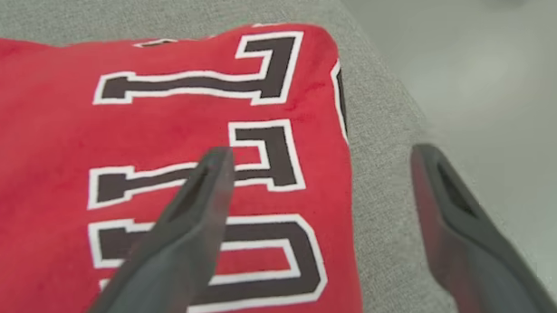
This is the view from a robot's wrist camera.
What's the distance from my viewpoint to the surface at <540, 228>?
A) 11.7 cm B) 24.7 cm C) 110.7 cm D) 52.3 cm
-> D
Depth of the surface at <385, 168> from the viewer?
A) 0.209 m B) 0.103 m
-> A
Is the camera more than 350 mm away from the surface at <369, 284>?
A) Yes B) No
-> B
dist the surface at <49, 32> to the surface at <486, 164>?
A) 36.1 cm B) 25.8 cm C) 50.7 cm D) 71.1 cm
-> C
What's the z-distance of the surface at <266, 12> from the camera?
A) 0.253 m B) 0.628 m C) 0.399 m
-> A
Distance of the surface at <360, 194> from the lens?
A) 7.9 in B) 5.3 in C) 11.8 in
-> A
